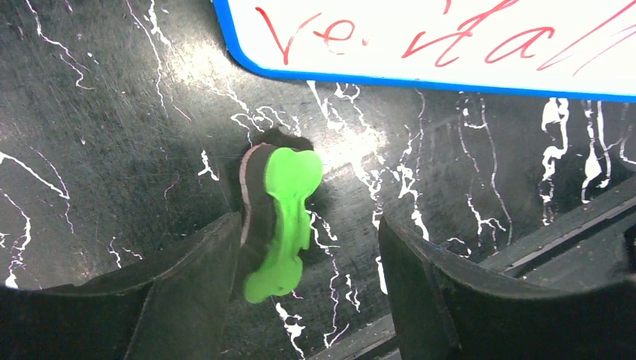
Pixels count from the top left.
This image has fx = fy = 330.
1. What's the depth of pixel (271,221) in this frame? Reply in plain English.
The estimated depth of pixel (271,221) from the camera is 5.7 in.
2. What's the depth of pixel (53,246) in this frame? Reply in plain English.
The estimated depth of pixel (53,246) from the camera is 5.8 in.
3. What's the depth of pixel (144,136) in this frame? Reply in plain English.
The estimated depth of pixel (144,136) from the camera is 5.9 in.
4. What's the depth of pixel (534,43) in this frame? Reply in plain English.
The estimated depth of pixel (534,43) from the camera is 5.1 in.
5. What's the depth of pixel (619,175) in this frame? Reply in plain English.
The estimated depth of pixel (619,175) from the camera is 9.7 in.
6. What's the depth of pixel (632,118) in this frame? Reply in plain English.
The estimated depth of pixel (632,118) from the camera is 9.4 in.
